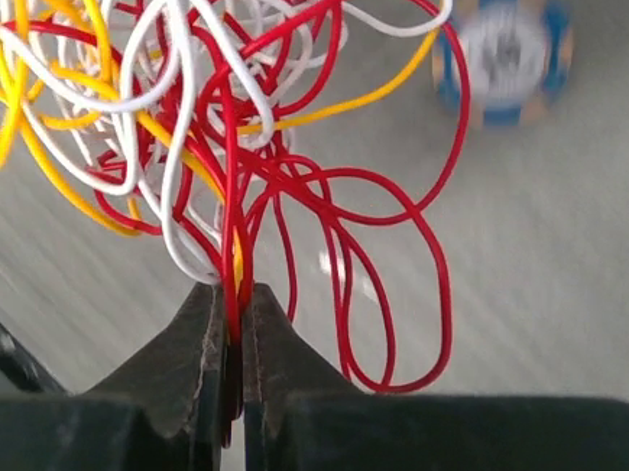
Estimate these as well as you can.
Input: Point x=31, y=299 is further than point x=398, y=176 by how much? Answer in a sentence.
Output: Point x=31, y=299 is 5.7 cm farther back.
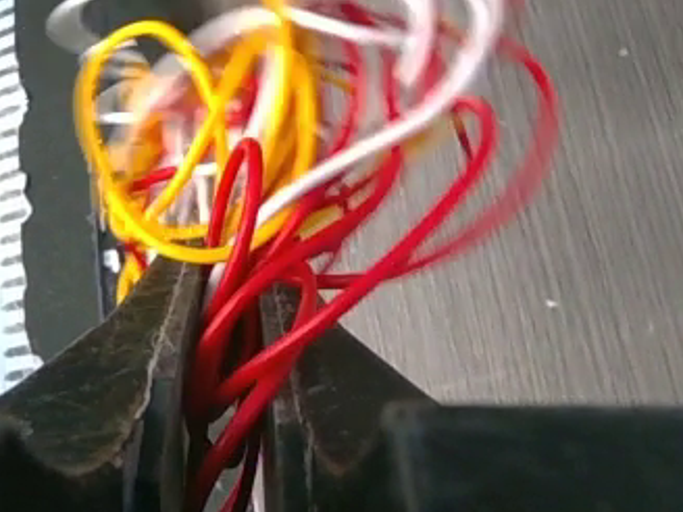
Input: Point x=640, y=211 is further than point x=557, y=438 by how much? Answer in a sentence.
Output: Point x=640, y=211 is 29.1 cm farther back.
